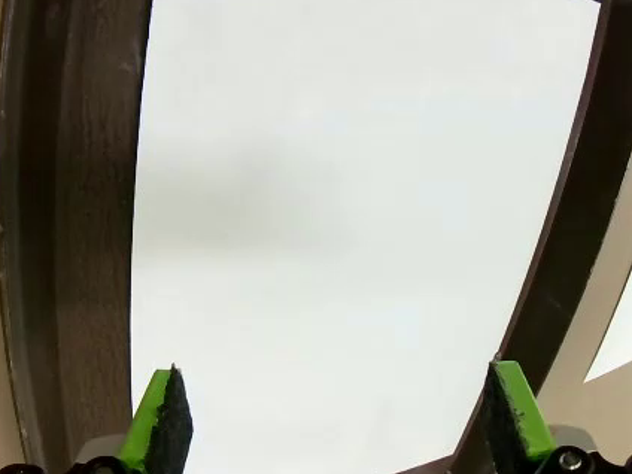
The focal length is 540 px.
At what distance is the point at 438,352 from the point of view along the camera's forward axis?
0.285 meters

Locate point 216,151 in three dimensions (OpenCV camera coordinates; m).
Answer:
(-0.034, -0.029, 0.182)

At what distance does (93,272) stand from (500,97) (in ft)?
0.606

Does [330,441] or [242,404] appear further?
[330,441]

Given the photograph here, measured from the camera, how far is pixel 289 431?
10.27 inches

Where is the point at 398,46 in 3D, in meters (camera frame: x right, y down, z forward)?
(0.031, -0.072, 0.194)

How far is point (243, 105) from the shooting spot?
178mm

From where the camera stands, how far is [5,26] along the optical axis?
120mm

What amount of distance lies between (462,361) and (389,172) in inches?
5.50

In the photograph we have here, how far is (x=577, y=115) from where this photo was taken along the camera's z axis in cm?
25.5

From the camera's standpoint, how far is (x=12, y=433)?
8.01 inches

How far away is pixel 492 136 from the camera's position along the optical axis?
234 millimetres

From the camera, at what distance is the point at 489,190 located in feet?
0.814

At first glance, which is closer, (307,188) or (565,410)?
(307,188)

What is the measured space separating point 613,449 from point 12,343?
0.640m

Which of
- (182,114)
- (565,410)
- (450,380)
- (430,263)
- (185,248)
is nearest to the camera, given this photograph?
(182,114)

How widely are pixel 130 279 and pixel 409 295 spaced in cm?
13.0
